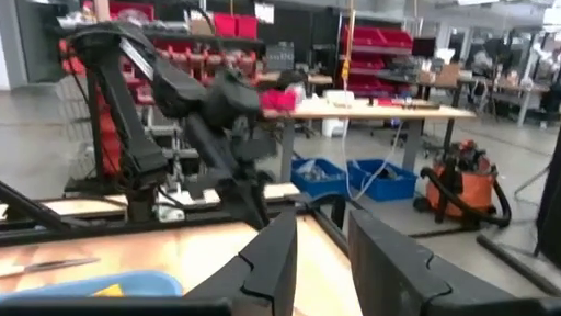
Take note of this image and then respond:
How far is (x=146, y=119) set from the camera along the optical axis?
2.136 metres

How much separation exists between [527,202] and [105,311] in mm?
3601

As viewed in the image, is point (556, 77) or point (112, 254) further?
point (556, 77)

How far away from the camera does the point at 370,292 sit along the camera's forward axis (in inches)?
3.27

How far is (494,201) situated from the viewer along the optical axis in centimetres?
267.2

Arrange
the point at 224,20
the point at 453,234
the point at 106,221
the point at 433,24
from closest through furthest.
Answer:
the point at 106,221, the point at 224,20, the point at 453,234, the point at 433,24

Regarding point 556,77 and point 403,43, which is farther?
point 556,77

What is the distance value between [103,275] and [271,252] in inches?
20.87

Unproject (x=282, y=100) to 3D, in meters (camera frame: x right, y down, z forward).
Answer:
(0.011, -0.379, 2.350)

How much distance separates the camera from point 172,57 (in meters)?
2.113

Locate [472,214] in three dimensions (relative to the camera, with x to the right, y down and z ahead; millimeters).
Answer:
(1316, 387, 2384)

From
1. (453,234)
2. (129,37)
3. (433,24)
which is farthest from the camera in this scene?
(433,24)

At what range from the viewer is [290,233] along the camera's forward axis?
86 millimetres

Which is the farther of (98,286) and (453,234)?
(453,234)

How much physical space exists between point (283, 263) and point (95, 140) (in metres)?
2.664

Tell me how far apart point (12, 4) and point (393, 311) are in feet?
19.622

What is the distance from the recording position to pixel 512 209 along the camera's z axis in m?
2.796

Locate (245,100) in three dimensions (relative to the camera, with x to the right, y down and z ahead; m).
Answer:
(-0.049, -0.082, 0.506)

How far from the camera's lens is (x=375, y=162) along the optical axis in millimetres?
3092

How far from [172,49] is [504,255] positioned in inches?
92.97

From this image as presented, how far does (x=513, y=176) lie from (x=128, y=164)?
152.54 inches

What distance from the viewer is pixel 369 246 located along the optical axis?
0.083 m

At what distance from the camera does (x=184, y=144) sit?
2.226 meters
